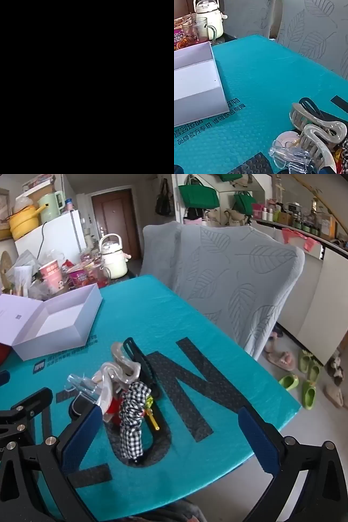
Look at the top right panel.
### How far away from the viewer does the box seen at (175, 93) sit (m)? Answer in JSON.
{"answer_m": 0.329}

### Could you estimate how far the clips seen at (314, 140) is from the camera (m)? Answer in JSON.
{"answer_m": 0.179}

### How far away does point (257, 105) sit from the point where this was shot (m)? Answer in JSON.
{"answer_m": 0.294}

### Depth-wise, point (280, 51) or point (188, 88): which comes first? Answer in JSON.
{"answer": "point (188, 88)"}

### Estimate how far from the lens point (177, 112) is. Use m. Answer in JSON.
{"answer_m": 0.244}

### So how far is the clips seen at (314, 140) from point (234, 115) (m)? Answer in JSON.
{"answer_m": 0.148}

